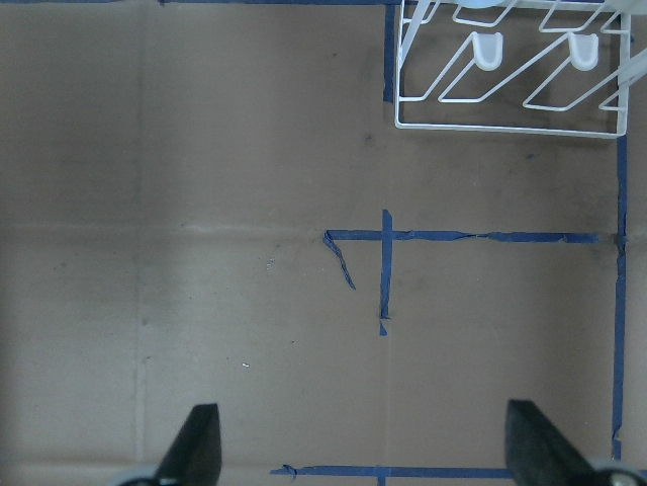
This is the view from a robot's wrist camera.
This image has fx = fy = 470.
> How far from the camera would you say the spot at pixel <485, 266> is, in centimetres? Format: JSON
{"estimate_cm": 47.7}
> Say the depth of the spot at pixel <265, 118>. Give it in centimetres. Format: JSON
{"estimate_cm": 47.7}
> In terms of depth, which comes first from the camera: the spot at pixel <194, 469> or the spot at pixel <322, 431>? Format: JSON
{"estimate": "spot at pixel <194, 469>"}
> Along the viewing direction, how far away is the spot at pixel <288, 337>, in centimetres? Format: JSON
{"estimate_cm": 47.8}
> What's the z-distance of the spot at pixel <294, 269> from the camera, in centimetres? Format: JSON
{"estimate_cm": 47.8}
